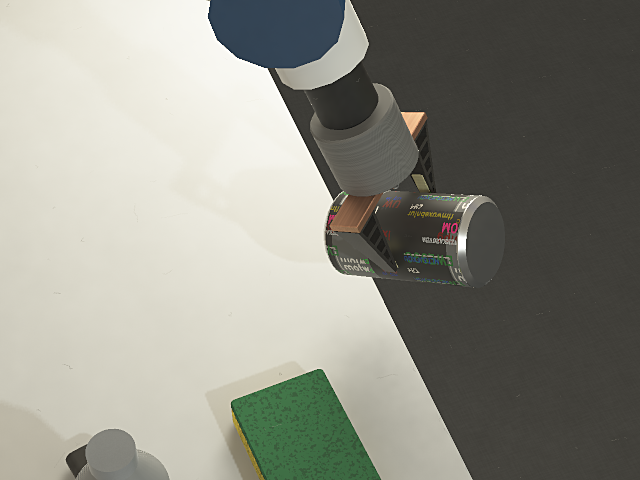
For point (392, 175) versus point (485, 110), the deeper object is point (485, 110).
The camera is separated from the can at (427, 239) by 92.1 centimeters.
Point (337, 401) appears at a camera distance of 95.3 centimeters.
